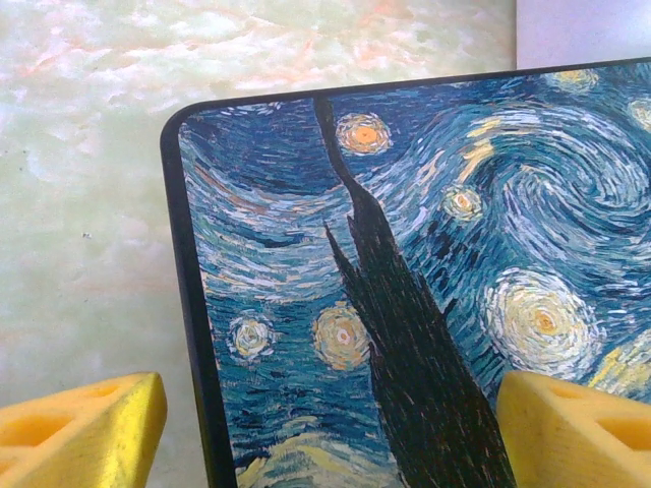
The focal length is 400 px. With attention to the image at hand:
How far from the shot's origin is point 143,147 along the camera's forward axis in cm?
21.2

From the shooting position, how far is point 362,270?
0.100 metres

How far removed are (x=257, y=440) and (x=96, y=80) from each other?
23.0 cm

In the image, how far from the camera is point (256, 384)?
8.8 cm

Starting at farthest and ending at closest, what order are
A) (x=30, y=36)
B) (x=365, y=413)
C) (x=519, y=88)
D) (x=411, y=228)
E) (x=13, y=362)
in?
(x=30, y=36), (x=13, y=362), (x=519, y=88), (x=411, y=228), (x=365, y=413)

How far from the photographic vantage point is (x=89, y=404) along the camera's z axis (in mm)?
74

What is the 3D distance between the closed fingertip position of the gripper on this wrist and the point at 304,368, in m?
0.008

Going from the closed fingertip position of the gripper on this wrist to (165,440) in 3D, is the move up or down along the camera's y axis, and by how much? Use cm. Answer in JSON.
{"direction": "down", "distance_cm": 4.7}

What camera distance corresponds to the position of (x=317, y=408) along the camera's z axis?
3.37 inches

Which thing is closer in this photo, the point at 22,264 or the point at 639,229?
the point at 639,229

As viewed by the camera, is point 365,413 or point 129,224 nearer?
point 365,413

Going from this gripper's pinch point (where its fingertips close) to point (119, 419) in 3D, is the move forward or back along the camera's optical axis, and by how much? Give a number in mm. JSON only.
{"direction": "back", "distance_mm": 20}

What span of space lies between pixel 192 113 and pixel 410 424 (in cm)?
10.0

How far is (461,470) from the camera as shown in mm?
85

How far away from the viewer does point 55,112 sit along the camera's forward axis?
0.214 metres

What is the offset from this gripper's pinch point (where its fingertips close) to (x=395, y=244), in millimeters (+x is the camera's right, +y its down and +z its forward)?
(17, -30, 9)

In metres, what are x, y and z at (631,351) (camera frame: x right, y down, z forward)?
(0.078, 0.027, 0.100)

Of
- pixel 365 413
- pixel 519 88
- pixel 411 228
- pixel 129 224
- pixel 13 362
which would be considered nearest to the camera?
pixel 365 413

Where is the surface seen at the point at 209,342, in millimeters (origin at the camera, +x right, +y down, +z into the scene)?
(-27, 22, 91)

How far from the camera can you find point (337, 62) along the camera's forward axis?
26.2 centimetres

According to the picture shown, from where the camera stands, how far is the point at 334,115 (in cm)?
12.2

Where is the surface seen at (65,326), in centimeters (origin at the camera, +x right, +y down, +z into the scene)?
(-11.0, 3.5, 16.7)

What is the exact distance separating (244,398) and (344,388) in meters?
0.022

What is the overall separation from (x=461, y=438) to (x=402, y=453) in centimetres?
1.4

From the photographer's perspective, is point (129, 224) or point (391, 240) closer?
point (391, 240)

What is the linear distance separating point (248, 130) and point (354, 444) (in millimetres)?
86
